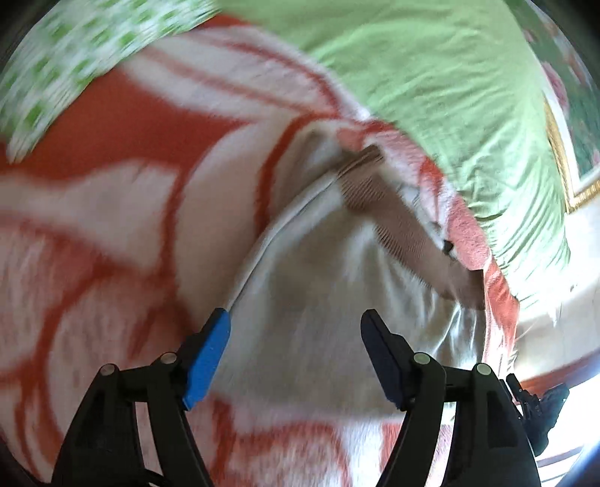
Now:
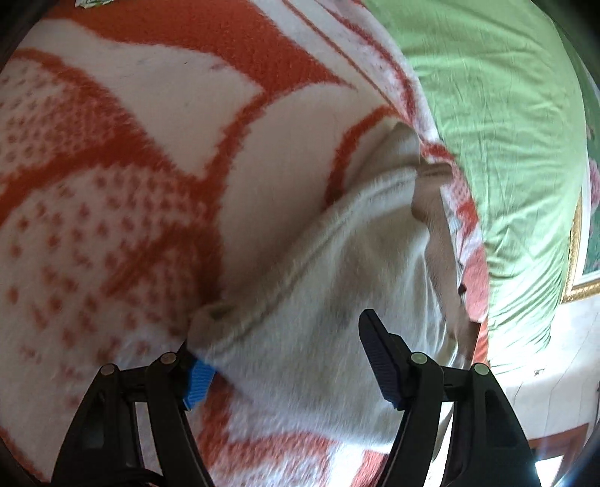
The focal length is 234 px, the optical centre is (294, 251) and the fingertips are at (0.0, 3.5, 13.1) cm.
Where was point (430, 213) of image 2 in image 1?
[372, 199]
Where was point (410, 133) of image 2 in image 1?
[321, 138]
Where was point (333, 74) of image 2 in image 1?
[235, 120]
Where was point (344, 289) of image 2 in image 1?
[278, 312]
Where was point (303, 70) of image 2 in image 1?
[207, 132]
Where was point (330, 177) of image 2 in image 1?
[255, 219]
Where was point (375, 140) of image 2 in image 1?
[291, 161]
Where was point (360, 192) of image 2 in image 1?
[273, 225]
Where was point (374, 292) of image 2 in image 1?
[309, 304]
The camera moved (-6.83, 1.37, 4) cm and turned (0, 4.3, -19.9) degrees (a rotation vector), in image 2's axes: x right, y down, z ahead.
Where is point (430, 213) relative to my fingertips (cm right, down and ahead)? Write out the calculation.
Match in image 1: (372, 199)
Lens distortion: too large to triangulate
Depth by eye ≈ 22.6 cm
Right of the camera ≈ 15.1 cm
Down from the camera ≈ -4.2 cm
From the fingertips = (right, down, depth) - fingertips = (15.1, -4.2, 22.6) - (0.0, 3.5, 13.1) = (15.1, -7.7, 9.5) cm
Would the fingertips close on that exact spot? no
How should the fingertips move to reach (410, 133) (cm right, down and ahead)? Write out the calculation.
Match in image 1: (321, 138)
Lens distortion: too large to triangulate
Depth by eye ≈ 20.6 cm
Right of the camera ≈ 12.5 cm
Down from the camera ≈ -12.6 cm
From the fingertips = (right, down, depth) - fingertips = (12.5, -12.6, 20.6) - (0.0, 3.5, 13.1) = (12.5, -16.1, 7.5) cm
Would the fingertips close on that exact spot? no
